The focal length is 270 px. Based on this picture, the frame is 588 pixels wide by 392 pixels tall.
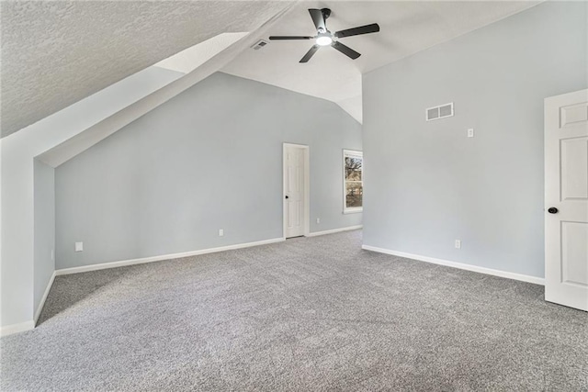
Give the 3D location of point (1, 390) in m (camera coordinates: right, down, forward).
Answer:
(-1.62, 1.08, 1.52)

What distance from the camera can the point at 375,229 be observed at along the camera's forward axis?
15.4 ft

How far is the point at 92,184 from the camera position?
374cm

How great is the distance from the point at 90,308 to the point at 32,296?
472 mm

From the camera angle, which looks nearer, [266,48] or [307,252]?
[266,48]

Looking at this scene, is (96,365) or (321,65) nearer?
(96,365)

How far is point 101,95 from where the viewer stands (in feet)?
8.25

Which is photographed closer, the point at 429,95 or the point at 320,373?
the point at 320,373

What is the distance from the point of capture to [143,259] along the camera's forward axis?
4.09 meters

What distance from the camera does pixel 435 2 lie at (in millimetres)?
2957

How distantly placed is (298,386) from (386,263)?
2.75 meters

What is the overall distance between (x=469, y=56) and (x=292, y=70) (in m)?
2.60

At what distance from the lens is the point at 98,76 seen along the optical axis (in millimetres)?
1603

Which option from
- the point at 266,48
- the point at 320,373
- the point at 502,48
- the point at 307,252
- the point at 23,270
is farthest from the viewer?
the point at 307,252

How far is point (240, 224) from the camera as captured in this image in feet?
16.6

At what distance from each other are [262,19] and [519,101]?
9.80ft

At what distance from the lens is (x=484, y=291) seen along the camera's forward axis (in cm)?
286

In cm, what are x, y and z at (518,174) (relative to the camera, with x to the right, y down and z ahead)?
(258, -24, 315)

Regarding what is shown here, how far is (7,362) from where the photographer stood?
1763 mm

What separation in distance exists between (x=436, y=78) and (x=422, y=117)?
535 mm

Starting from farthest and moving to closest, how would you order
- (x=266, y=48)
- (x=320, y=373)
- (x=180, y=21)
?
1. (x=266, y=48)
2. (x=320, y=373)
3. (x=180, y=21)

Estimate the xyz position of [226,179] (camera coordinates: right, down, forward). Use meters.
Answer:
(-1.21, -0.30, 4.90)

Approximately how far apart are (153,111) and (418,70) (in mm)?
3991
